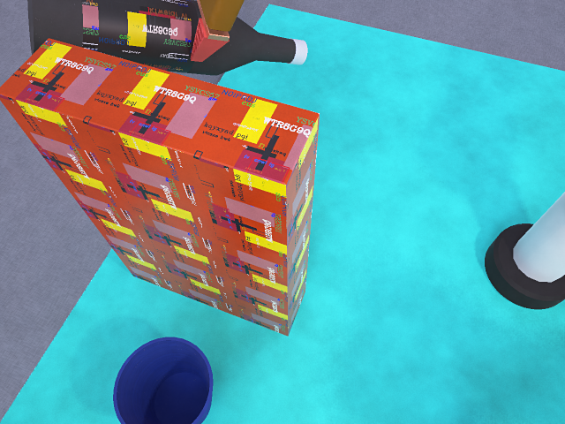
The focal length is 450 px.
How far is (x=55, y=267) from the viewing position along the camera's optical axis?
1.28 meters

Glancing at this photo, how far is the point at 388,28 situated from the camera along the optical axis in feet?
5.92

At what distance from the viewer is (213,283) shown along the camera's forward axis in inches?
17.20

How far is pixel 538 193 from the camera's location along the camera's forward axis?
58.6 cm

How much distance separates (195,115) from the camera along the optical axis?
0.884ft

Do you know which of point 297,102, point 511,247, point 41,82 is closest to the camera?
point 41,82

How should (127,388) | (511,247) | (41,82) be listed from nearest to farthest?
(41,82)
(127,388)
(511,247)

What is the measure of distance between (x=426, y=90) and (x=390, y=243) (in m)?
0.27

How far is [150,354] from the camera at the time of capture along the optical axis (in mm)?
424

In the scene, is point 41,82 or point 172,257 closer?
point 41,82

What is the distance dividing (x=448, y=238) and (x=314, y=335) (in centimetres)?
20.6

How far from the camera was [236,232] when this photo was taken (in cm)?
31.9

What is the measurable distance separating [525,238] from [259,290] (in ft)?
0.96

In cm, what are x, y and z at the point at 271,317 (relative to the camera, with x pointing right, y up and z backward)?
(-1.1, -10.7, -45.8)

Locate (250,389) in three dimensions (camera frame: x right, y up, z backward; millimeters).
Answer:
(-33, -184, -467)

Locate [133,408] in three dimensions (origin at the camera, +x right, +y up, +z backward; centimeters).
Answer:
(-13.6, -18.0, -41.2)

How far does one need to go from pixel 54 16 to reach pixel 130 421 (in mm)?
360

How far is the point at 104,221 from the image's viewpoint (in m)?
0.41

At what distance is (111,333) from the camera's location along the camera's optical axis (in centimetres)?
49.9

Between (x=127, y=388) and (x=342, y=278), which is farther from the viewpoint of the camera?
(x=342, y=278)

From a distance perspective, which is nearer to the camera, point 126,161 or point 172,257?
point 126,161

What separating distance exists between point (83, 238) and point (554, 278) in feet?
4.02

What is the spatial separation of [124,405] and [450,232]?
0.41m
